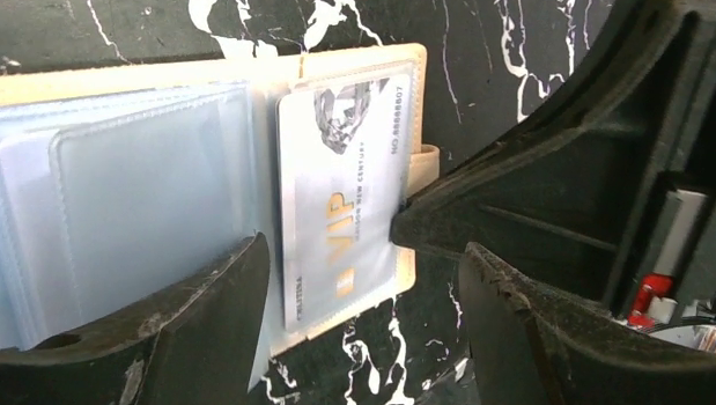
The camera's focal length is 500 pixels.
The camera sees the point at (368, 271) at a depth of 0.195 m.
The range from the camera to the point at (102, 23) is 0.121 m.
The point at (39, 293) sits 0.123 m from the camera.
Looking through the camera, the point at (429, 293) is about 0.239 m away.
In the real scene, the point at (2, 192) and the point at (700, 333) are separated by 0.811 m, point to point.
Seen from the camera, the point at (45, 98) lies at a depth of 0.116 m.
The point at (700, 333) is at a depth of 0.678 m.
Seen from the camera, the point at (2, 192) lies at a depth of 0.113 m.
